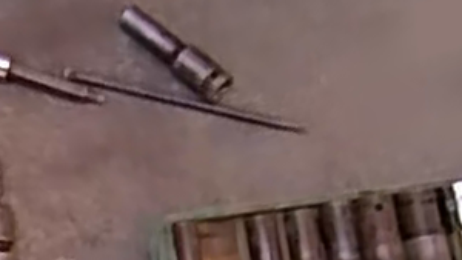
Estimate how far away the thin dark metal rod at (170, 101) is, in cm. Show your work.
Opposite edges: (64, 75), (306, 130)
Actual size ≈ 15.5 cm
Apparent size = sqrt((306 - 64)^2 + (130 - 75)^2) = 248 px
Focal length ≈ 1060 px
Distance from the camera = focal length * actual size / apparent size = 1060 * 15.5 / 248 = 66.2 cm
